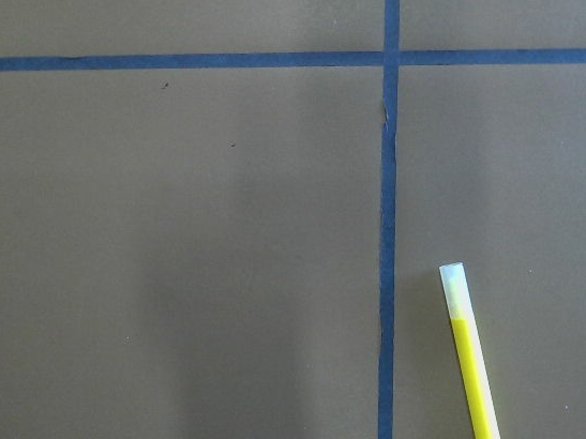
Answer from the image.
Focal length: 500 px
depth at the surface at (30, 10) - 15 inches
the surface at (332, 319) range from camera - 14 inches
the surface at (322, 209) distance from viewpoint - 14 inches
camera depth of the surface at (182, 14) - 14 inches
